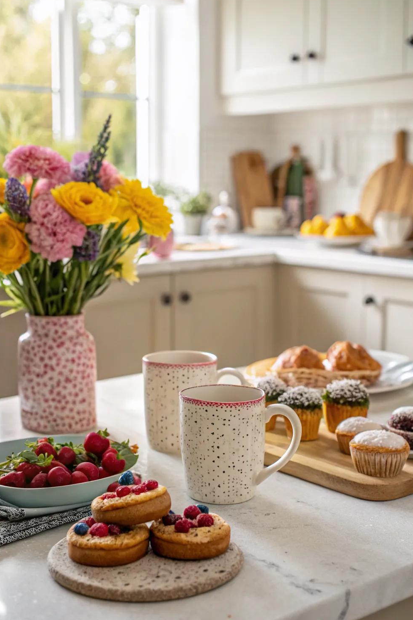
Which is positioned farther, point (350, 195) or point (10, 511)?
point (350, 195)

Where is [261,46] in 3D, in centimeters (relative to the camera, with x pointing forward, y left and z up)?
(350, -25, 118)

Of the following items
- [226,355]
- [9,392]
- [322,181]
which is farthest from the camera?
[322,181]

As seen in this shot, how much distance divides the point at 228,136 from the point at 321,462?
10.2ft

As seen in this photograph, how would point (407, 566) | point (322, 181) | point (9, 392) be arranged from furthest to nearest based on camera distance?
point (322, 181) > point (9, 392) > point (407, 566)

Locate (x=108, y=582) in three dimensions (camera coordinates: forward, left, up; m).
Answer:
(0.71, 0.09, -0.25)

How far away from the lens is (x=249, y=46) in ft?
11.7

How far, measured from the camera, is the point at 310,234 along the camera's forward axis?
3.37 metres

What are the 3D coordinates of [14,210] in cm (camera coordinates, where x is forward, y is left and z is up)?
(112, 27, 14)

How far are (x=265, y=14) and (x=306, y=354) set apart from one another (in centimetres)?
251

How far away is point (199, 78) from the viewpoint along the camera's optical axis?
371cm

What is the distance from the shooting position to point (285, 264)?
3.25 metres

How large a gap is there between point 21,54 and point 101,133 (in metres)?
2.56

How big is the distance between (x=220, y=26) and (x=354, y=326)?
1.67m

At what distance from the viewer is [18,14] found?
342 cm

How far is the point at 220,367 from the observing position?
9.44ft

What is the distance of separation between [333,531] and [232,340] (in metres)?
2.39

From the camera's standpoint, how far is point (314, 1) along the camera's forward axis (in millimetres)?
3234

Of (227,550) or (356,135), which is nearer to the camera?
(227,550)

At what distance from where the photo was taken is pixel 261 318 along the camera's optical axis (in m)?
3.32

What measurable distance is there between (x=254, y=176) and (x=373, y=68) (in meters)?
1.09

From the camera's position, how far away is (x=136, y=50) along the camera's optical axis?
3.89 metres

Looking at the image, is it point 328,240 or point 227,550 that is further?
point 328,240
